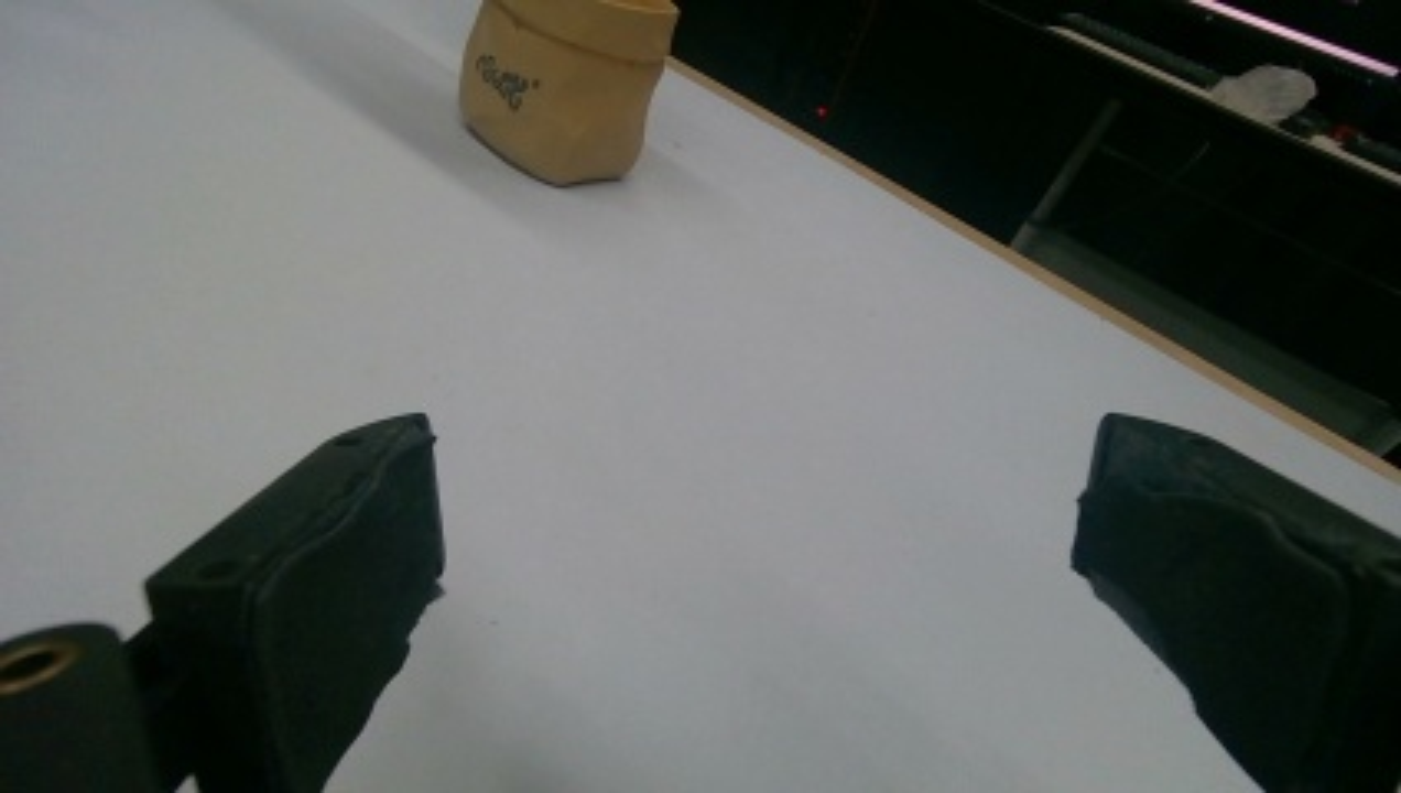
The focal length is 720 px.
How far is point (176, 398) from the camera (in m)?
0.164
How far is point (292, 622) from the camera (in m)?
0.061
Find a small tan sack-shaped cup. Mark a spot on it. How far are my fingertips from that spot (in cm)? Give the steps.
Where the fingertips would meet: at (756, 438), depth ≈ 11.2 cm
Small tan sack-shaped cup: at (566, 57), depth ≈ 27.6 cm
Forward = object depth − fingertip depth = 27.6 − 11.2 = 16.4 cm
Right of the fingertips ≈ -6.0 cm
Down from the fingertips ≈ -13.7 cm
Total distance = √(forward² + right² + down²) = √(16.4² + (-6.0)² + (-13.7)²) = 22.2 cm
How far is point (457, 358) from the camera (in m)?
0.205
